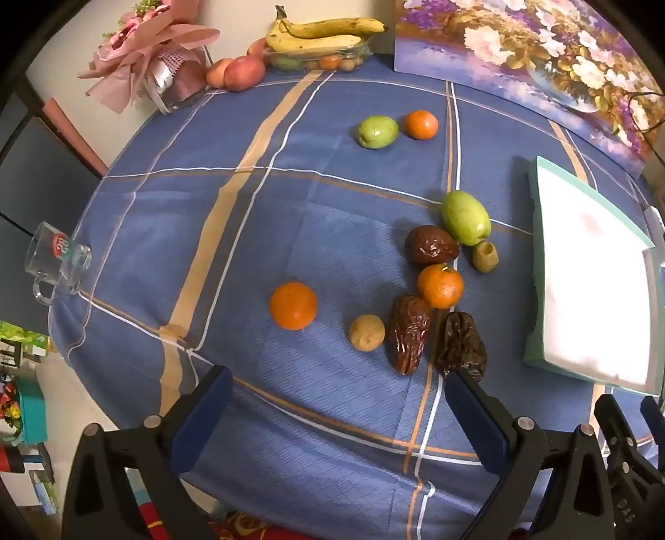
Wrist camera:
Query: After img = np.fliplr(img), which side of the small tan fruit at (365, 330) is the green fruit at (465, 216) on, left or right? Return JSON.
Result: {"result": "left"}
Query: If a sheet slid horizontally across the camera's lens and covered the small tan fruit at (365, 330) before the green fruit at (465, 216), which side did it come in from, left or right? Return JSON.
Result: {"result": "left"}
